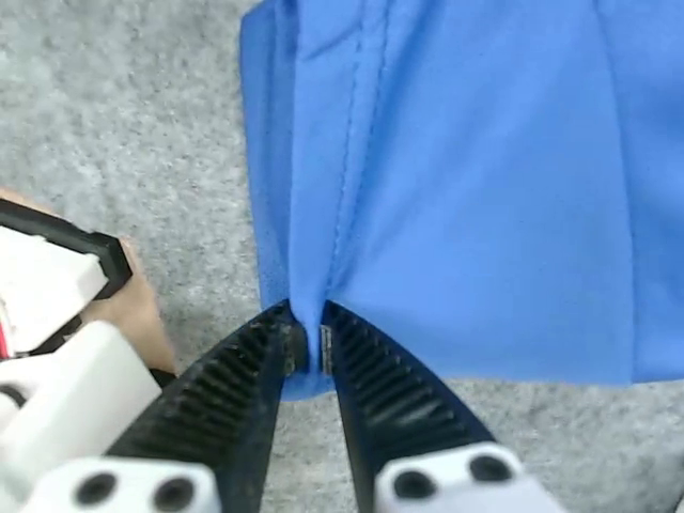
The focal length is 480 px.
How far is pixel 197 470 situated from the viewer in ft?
0.245

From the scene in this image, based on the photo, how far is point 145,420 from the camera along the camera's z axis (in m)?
0.087

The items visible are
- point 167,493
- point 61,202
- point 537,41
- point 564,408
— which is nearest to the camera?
point 167,493

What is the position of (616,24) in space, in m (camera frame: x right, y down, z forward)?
(0.063, -0.051, 0.110)

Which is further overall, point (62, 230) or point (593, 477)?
point (593, 477)

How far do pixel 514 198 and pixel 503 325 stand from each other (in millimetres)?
39

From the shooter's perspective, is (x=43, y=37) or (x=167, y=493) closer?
(x=167, y=493)

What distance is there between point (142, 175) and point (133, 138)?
0.033 feet

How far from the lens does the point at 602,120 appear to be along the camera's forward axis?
11.8 centimetres

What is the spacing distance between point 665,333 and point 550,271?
44 mm

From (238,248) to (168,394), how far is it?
5.5 centimetres

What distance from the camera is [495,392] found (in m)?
0.163

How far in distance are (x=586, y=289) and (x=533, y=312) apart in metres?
0.016

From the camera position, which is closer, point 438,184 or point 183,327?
point 438,184

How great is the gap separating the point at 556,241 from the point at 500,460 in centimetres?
7.3

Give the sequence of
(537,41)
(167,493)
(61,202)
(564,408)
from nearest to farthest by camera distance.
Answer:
(167,493) < (537,41) < (61,202) < (564,408)

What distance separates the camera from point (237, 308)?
0.150 meters

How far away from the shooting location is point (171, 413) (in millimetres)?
88

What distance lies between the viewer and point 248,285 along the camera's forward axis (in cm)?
14.6

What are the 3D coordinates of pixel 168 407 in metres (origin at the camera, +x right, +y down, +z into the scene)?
(-0.031, 0.029, 0.089)

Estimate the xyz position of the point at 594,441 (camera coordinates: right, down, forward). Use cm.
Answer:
(9.1, 6.8, 17.2)

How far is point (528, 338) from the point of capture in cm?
14.4

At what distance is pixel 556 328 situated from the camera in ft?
0.467
